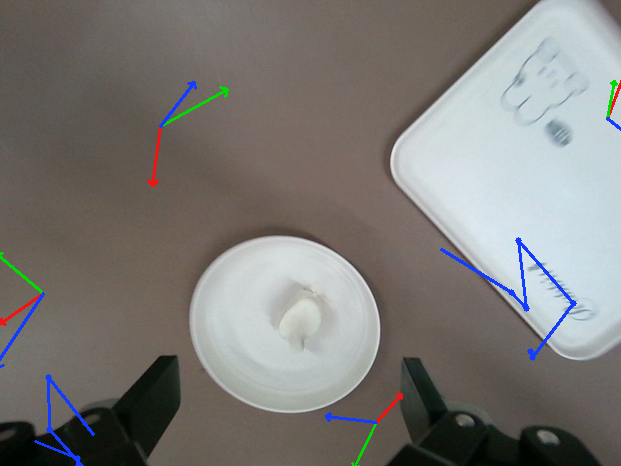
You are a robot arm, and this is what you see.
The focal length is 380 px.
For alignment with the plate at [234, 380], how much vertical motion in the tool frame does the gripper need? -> Moving 12.1cm down aligns it.
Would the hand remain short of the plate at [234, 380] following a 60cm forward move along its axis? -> no
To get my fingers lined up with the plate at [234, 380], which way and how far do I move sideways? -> Roughly 7.9cm to the left for the plate at [234, 380].
